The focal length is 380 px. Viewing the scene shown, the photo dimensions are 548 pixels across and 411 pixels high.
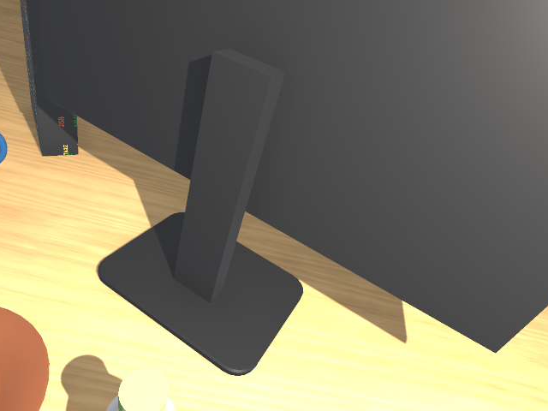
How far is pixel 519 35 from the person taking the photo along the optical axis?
23.3 cm

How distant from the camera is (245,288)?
46.9 centimetres

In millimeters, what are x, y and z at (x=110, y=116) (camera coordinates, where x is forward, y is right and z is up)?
(420, -187, 103)

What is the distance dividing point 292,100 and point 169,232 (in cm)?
28.2

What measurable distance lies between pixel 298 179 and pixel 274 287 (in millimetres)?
193

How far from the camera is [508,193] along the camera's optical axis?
271 millimetres

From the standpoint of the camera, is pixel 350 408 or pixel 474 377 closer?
pixel 350 408

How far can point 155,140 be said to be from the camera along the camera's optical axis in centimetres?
40.4

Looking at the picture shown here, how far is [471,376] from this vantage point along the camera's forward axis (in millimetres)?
475

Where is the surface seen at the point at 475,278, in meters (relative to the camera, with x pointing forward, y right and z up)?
(0.308, 0.157, -0.057)

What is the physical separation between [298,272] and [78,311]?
0.28 meters

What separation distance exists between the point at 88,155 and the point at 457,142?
1.838ft

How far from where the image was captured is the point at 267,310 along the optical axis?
452mm

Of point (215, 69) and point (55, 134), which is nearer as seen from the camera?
point (215, 69)

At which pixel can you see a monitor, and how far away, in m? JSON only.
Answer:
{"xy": [350, 151], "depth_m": 0.309}

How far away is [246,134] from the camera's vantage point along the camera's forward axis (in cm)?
31.6

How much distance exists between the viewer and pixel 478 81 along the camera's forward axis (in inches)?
9.89
